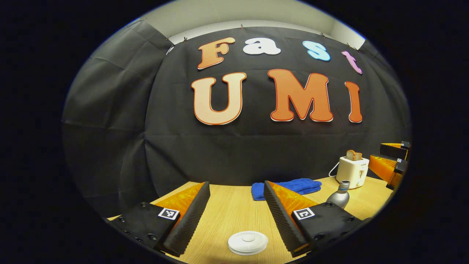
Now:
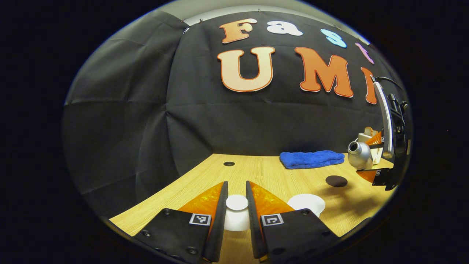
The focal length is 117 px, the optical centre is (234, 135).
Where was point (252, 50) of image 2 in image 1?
[223, 77]
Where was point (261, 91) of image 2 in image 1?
[230, 124]
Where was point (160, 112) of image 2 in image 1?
[139, 140]
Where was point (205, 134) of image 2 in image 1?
[179, 163]
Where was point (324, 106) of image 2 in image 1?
[298, 135]
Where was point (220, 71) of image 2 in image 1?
[193, 101]
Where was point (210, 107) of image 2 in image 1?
[183, 138]
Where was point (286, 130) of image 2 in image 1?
[257, 161]
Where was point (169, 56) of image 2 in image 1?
[149, 82]
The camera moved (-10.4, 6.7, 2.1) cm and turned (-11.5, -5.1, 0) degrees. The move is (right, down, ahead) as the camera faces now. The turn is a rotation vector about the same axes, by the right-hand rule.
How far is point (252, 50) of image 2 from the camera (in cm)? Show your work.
Match in image 1: (223, 77)
Lens distortion: too large to triangulate
Estimated depth ≈ 48.0 cm
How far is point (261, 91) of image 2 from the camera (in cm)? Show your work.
Match in image 1: (230, 124)
Lens distortion: too large to triangulate
Estimated depth ≈ 55.0 cm
